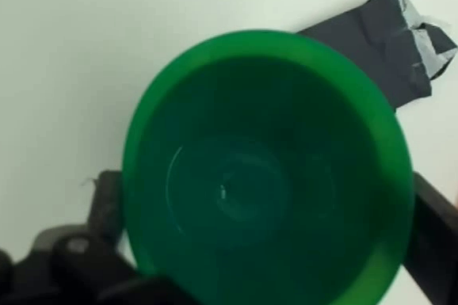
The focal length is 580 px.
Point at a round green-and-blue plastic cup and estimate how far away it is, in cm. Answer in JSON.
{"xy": [269, 196], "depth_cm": 18.1}
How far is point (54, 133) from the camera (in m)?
0.261
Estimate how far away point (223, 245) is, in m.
0.177
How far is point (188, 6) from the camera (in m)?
0.261
